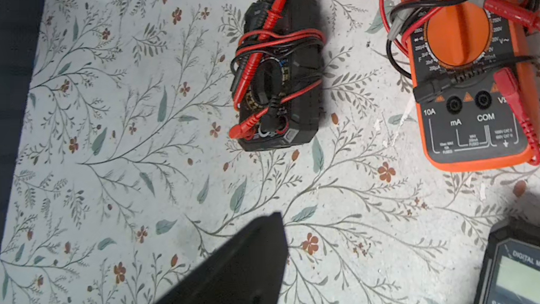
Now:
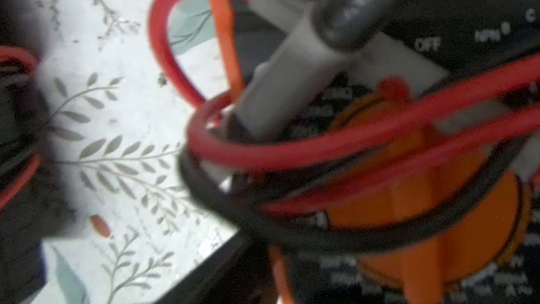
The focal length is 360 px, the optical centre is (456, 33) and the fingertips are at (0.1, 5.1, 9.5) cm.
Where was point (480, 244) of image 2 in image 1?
[478, 44]
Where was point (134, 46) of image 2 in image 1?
[358, 32]
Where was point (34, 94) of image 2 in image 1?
[320, 58]
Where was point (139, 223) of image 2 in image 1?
[350, 114]
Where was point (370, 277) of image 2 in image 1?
[442, 65]
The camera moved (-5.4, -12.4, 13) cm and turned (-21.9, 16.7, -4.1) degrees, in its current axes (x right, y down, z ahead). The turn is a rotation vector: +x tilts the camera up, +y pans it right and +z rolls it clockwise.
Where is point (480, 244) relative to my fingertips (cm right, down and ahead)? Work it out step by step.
In image 1: (478, 44)
Lens distortion: small
Without the rotation = (478, 44) rotated by (21.9, -16.7, 4.1) degrees = (373, -104)
Shift in y = -104 - 244 = -348 px
Pixels from centre = -104 - 33 = -137 px
Depth = (focal length * move down - pixels from centre * move ahead) / shift = (360 * (-12.4) - (-137) * 13) / (-348) = (-4464 - (-1781)) / (-348) = -2683 / (-348) = 7.7 cm
Right of the camera ~ 0.5 cm
Down from the camera ~ 4.2 cm
Offset = (right, down, depth) - fingertips = (0.5, 4.2, 7.7) - (0.1, 5.1, 9.5) = (0.4, -0.9, -1.8) cm
Would closing now pinch that exact spot? maybe
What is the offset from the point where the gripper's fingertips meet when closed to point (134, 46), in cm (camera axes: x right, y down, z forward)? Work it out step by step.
In image 1: (358, 32)
Lens distortion: small
Without the rotation = (358, 32) rotated by (21.9, -16.7, 4.1) degrees = (221, -139)
Shift in y = -139 - 46 = -185 px
Pixels from centre = -139 - 33 = -172 px
Depth = (focal length * move down - pixels from centre * move ahead) / shift = (360 * (-12.4) - (-172) * 13) / (-185) = (-4464 - (-2236)) / (-185) = -2228 / (-185) = 12.0 cm
Right of the camera = (x - centre x) * depth / focal length = (134 - 456) * 12.0 / 360 = -10.7 cm
Down from the camera = (y - centre y) * depth / focal length = (46 - 33) * 12.0 / 360 = 0.4 cm
Offset = (right, down, depth) - fingertips = (-10.7, 0.4, 12.0) - (0.1, 5.1, 9.5) = (-10.8, -4.7, 2.5) cm
Would closing now pinch that exact spot? no
